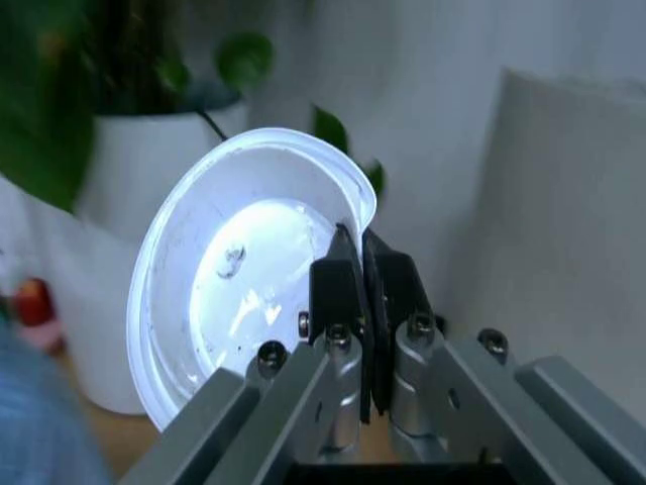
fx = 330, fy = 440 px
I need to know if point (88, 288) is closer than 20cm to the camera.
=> No.
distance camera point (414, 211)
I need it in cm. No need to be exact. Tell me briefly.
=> Depth: 78cm.
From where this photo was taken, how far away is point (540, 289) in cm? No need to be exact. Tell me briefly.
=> Roughly 24cm from the viewpoint.
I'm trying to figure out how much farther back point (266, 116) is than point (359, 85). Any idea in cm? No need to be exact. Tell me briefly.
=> It's 15cm farther away.
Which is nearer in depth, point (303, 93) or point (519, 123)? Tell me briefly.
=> Should be point (519, 123).
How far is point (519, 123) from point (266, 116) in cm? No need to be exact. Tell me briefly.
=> Somewhere around 75cm.
